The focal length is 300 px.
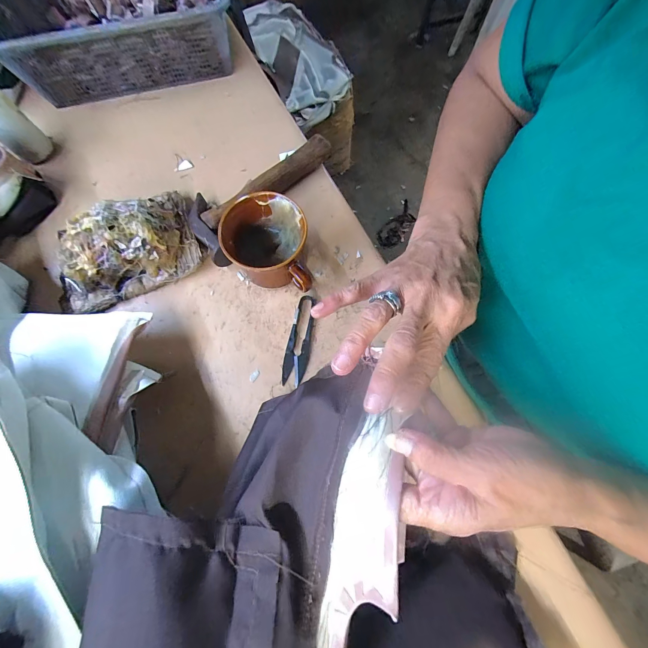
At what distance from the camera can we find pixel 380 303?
0.19 metres

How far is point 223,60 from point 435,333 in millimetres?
496

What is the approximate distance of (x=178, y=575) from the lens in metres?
0.18

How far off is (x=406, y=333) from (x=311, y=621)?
0.20 m

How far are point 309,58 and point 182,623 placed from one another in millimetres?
1301

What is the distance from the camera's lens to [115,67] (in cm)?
40.1

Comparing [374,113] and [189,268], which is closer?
[189,268]

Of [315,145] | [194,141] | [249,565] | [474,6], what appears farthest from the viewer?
[474,6]

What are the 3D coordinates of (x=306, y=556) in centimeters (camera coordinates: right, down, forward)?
(-1.2, 15.8, 20.3)

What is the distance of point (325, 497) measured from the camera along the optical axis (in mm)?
198

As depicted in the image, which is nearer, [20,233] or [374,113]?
[20,233]

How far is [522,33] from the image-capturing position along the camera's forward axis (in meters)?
0.22

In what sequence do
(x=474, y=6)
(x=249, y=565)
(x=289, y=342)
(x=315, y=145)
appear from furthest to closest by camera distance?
(x=474, y=6), (x=315, y=145), (x=289, y=342), (x=249, y=565)

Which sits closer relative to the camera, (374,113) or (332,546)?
(332,546)

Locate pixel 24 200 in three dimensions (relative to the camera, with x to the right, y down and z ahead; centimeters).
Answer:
(-36.0, -14.8, 35.9)

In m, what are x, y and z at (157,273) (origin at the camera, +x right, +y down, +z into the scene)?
(-0.189, -0.057, 0.339)

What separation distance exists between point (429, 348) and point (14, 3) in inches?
28.80

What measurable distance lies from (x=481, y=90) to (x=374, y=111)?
143.9 centimetres

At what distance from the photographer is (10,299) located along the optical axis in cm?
32.6

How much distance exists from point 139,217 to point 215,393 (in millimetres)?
202

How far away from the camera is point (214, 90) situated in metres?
0.44

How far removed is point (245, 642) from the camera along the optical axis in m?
0.17

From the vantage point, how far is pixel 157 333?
334 mm
